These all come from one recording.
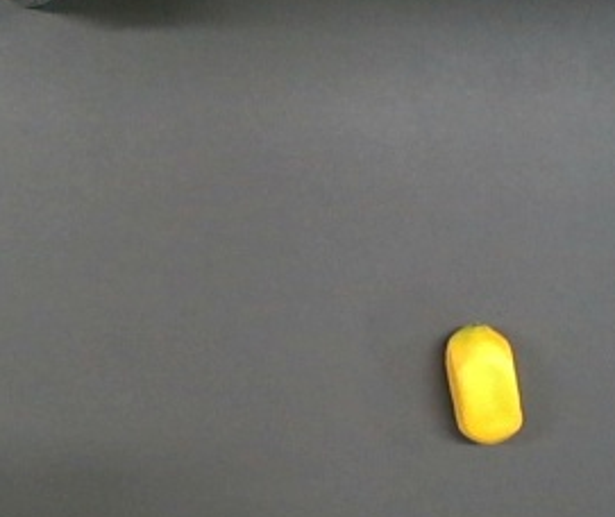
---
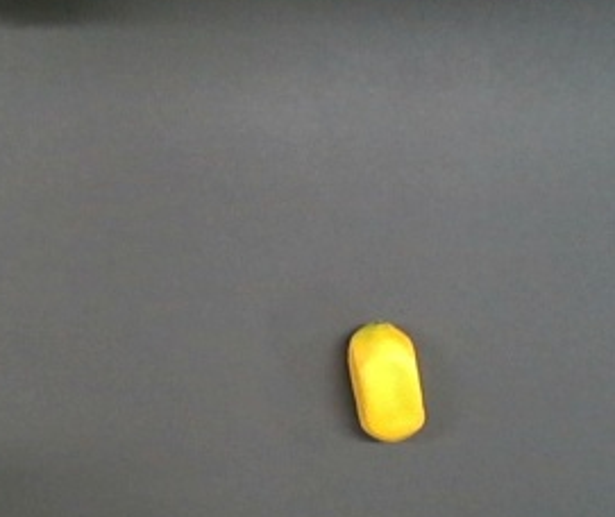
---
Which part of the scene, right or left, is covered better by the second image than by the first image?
right
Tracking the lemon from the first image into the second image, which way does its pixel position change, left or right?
left
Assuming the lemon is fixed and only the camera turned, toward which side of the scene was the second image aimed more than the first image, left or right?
right
